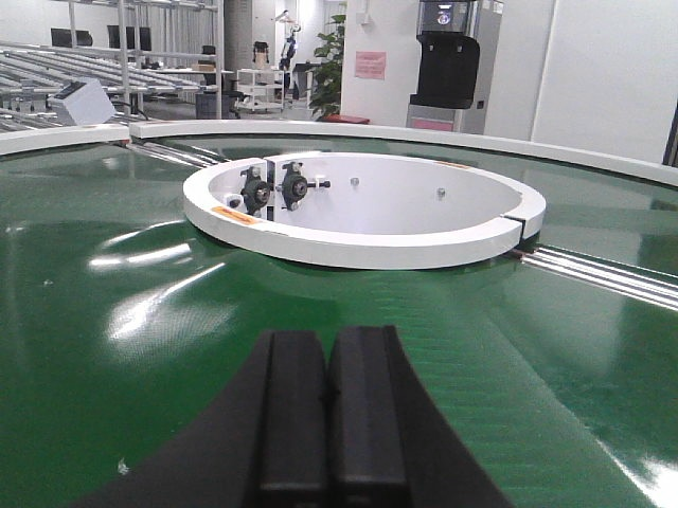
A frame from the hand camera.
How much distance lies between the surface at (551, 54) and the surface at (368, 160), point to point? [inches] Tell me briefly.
Best guess: 102.4 inches.
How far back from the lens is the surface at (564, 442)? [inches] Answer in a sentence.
I'd estimate 14.3 inches.
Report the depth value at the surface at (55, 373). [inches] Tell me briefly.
Somewhere near 15.7 inches.
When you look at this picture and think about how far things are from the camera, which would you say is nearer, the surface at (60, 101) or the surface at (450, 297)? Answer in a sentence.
The surface at (450, 297) is closer.
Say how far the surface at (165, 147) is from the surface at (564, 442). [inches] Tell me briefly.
Close to 44.7 inches.
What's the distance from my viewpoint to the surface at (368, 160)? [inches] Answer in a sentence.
I'd say 45.3 inches.
